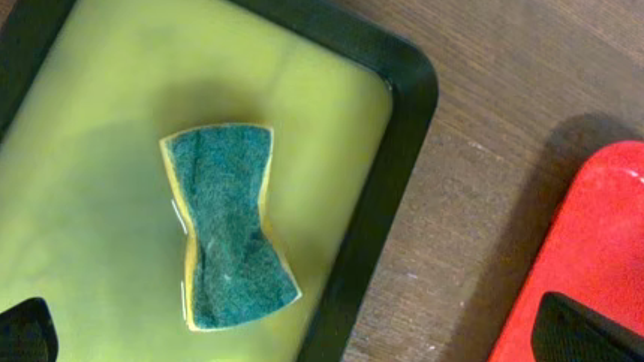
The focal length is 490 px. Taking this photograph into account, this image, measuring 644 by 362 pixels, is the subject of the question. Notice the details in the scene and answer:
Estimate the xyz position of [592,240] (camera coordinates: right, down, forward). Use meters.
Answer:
(0.166, 0.036, 0.309)

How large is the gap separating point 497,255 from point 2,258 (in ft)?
0.86

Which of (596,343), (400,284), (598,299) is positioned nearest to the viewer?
(596,343)

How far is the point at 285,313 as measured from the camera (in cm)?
25.4

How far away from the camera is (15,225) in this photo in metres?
0.22

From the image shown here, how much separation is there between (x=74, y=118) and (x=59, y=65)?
0.03 meters

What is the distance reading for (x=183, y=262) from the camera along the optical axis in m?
0.24

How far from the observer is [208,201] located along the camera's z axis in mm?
219

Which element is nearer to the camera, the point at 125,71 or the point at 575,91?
the point at 125,71

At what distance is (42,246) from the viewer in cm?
22.3

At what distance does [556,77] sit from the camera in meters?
0.31

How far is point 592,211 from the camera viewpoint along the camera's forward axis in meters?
0.31

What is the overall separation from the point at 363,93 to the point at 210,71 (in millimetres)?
84

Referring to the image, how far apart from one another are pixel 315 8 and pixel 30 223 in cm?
17.0

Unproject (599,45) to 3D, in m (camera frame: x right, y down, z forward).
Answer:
(0.181, -0.089, 0.320)

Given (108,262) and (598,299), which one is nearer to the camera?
(108,262)

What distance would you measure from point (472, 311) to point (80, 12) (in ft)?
0.87

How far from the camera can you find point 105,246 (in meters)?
0.23

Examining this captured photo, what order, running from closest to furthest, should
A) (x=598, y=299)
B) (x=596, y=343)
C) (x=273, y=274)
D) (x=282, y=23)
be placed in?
(x=596, y=343) → (x=273, y=274) → (x=282, y=23) → (x=598, y=299)

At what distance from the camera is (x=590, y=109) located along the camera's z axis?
316mm

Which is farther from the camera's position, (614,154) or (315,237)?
(614,154)

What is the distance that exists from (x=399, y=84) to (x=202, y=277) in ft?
0.46

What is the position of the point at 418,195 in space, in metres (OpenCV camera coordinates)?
(0.054, 0.008, 0.281)
